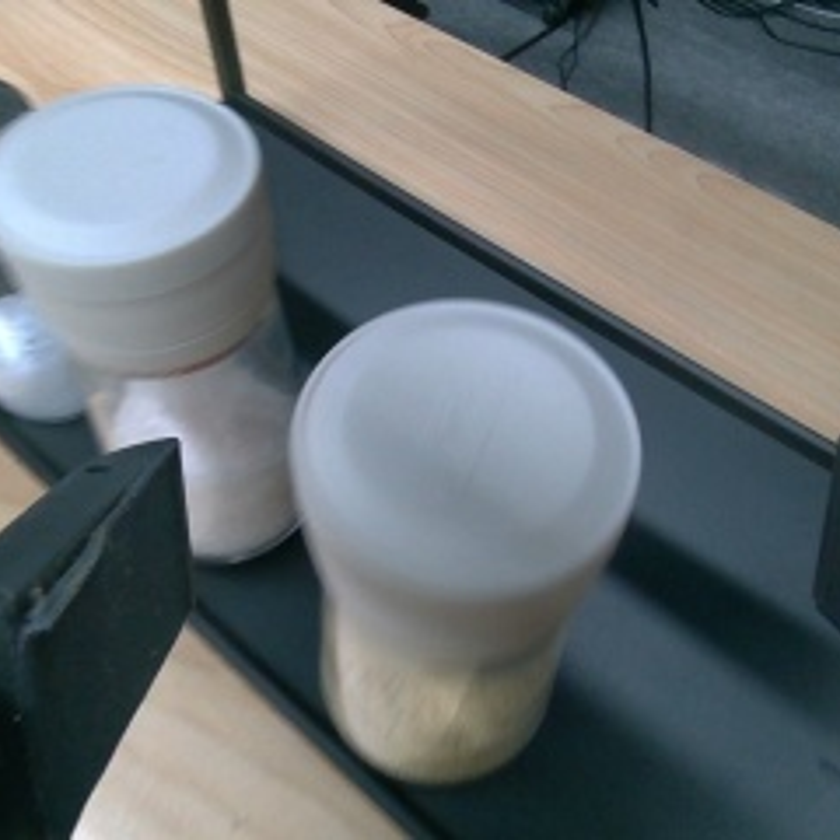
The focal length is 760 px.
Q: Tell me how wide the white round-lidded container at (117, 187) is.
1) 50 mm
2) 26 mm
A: 1
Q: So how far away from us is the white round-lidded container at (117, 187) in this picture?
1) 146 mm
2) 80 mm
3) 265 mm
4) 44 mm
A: 1
